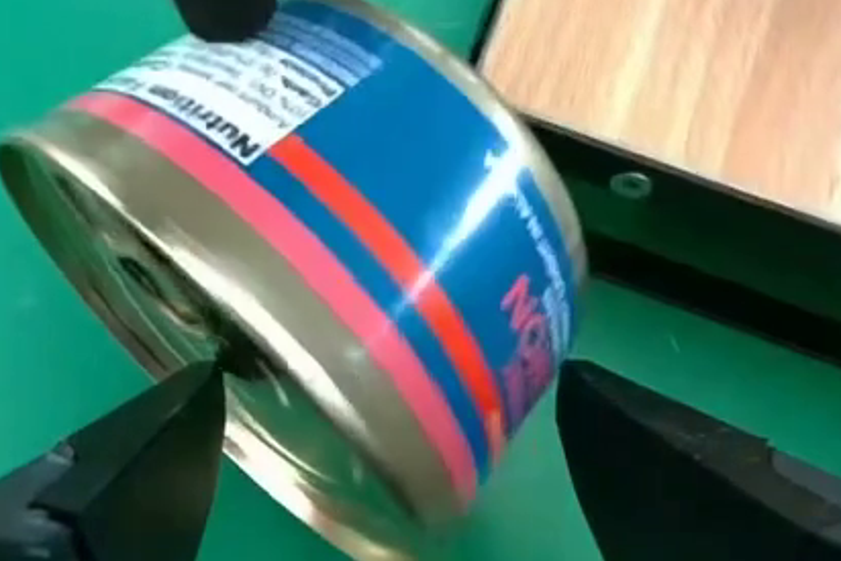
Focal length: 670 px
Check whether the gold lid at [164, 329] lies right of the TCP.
nope
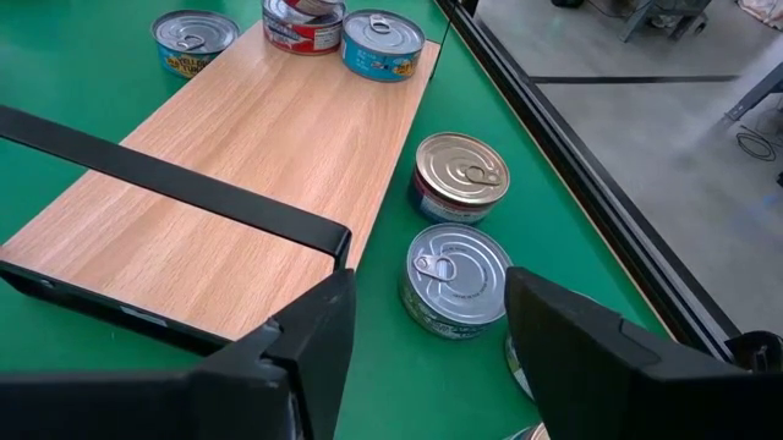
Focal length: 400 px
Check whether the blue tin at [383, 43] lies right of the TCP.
nope
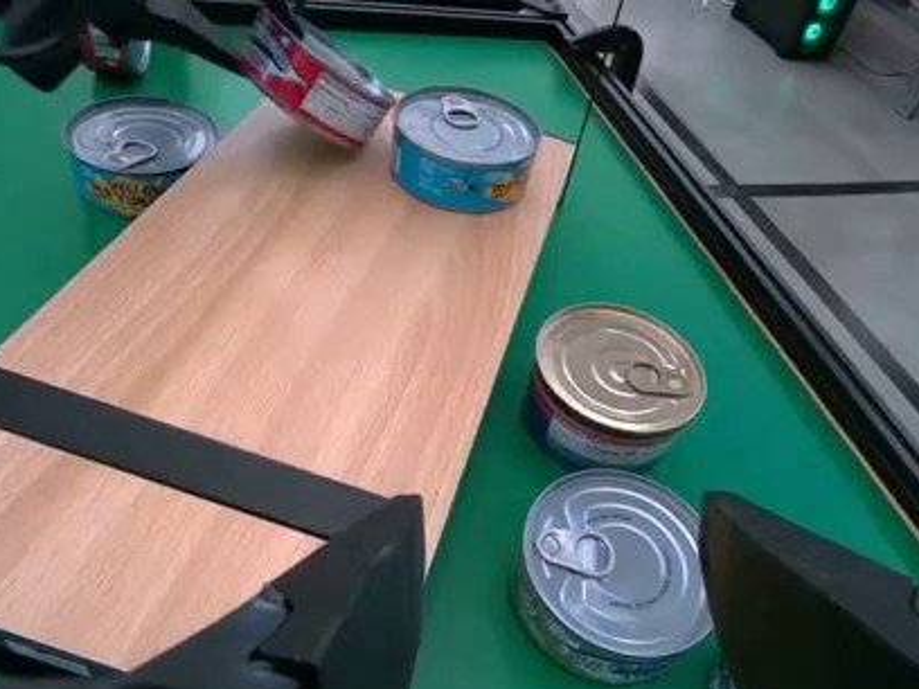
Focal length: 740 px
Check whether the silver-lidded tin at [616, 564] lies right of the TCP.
yep
